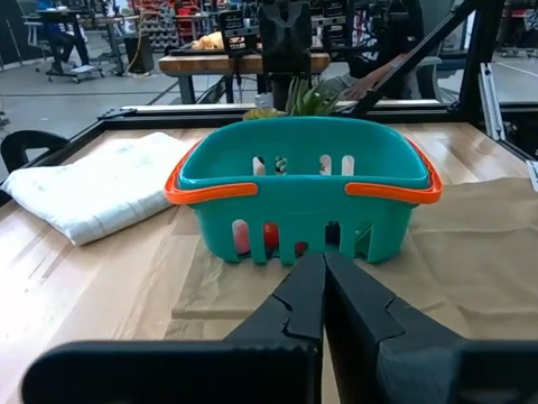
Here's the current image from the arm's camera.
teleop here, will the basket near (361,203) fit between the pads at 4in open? no
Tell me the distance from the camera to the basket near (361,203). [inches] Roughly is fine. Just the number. 11
